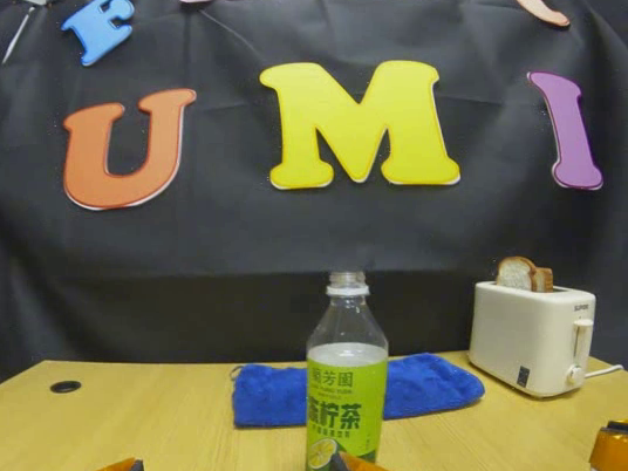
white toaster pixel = 531,336
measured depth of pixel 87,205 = 647 millimetres
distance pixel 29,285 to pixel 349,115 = 752 millimetres
